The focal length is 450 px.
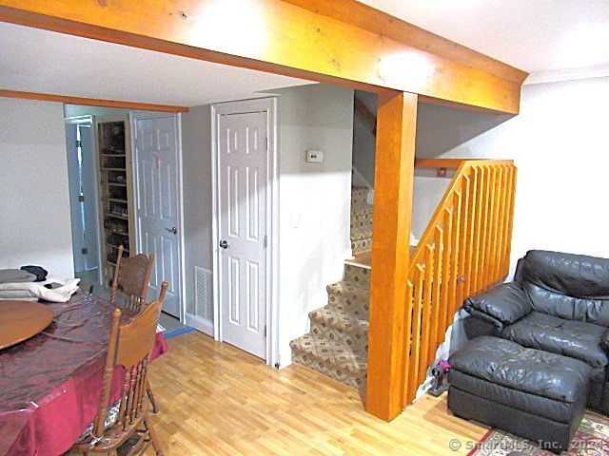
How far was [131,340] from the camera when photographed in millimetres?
1795

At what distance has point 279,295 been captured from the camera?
11.5ft

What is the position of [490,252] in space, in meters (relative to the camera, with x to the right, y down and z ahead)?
(1.53, 0.20, 3.70)

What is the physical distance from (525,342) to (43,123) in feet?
12.8

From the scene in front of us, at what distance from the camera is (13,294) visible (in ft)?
8.44

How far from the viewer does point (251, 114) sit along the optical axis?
3498 millimetres

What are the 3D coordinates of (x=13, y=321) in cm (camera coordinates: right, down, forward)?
(-140, 45, 216)

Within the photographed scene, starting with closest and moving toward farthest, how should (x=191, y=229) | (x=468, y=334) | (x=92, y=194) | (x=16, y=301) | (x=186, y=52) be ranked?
(x=186, y=52) → (x=16, y=301) → (x=468, y=334) → (x=191, y=229) → (x=92, y=194)

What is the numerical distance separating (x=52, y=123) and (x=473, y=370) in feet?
11.6

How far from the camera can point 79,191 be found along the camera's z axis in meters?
5.89

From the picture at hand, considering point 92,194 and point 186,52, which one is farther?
point 92,194

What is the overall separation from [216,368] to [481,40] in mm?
2922

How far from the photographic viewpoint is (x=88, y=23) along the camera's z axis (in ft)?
4.15

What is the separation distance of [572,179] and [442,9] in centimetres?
238

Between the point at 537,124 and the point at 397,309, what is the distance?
2242mm

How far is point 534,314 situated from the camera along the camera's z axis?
139 inches

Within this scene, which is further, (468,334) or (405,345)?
(468,334)

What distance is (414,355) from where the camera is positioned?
9.59ft

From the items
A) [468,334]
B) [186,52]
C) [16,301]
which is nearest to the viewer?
[186,52]

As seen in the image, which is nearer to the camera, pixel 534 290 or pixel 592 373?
pixel 592 373

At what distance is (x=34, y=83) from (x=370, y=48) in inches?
83.9

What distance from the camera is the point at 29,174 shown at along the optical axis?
344cm

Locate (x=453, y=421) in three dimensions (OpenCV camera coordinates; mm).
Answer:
(940, 1222, 2836)
